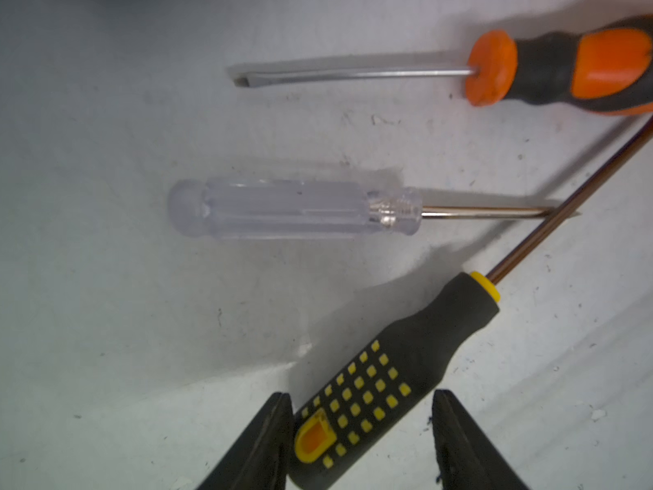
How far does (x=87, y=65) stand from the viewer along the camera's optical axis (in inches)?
3.32

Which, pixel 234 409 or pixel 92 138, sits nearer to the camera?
pixel 92 138

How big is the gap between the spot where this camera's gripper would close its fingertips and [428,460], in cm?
7.2

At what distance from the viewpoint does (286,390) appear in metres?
0.116

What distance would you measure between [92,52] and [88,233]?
0.049 m

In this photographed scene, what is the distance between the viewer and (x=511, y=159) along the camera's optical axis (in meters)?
0.093

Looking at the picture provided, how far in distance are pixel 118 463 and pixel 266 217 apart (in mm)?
113

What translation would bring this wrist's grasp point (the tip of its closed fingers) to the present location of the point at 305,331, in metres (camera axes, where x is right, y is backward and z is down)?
(-0.018, -0.015, -0.019)

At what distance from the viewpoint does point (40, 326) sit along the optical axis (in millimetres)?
103

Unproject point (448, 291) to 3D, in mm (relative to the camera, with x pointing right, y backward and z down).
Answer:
(44, -95, 16)

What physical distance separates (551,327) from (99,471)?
198 millimetres

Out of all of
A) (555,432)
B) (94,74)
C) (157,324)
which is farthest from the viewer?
(555,432)

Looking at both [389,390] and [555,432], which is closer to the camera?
[389,390]

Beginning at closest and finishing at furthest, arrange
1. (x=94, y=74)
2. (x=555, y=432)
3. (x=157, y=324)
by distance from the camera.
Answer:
(x=94, y=74) → (x=157, y=324) → (x=555, y=432)

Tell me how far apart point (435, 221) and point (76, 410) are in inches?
5.87

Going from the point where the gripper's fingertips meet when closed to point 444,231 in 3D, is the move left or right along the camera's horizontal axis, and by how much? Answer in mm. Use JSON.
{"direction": "right", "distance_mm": 34}

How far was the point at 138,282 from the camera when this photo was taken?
101 millimetres

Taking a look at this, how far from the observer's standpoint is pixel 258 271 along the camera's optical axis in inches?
4.00

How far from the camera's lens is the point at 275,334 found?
0.109 metres

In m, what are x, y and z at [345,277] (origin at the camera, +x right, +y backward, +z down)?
(0.008, -0.104, 0.012)

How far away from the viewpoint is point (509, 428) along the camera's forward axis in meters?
0.127

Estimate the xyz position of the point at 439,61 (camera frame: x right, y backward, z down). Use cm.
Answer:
(3.6, -8.5, -5.5)

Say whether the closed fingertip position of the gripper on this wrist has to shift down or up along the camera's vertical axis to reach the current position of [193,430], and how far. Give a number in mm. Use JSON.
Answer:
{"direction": "down", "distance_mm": 20}

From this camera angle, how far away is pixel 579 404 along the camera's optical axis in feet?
0.413

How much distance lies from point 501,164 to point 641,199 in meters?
0.066

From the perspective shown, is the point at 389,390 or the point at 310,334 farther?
the point at 310,334

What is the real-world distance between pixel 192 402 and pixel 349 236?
0.288 feet
